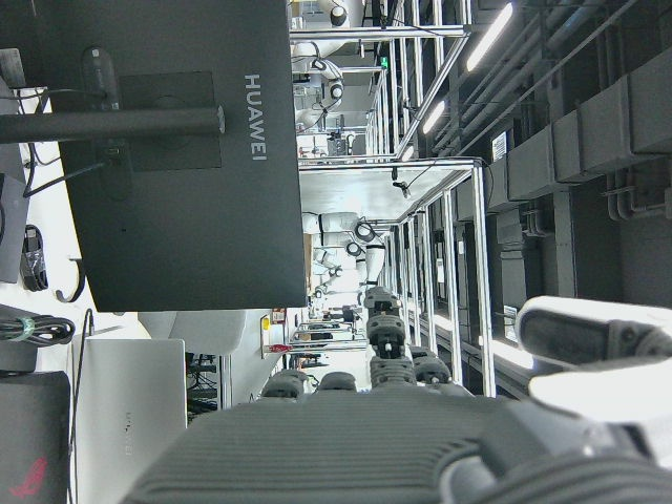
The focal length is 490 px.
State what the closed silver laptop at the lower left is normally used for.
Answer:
It is normally used for computing tasks such as typing, browsing and running programs.
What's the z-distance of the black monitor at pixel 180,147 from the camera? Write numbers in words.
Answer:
Twenty-five inches.
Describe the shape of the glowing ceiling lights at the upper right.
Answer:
They are long, narrow, straight strips.
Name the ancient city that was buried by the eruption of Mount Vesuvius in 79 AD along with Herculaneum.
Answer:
The city was Pompeii.
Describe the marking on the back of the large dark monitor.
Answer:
It has the word "HUAWEI" printed on it in light-coloured capital letters.
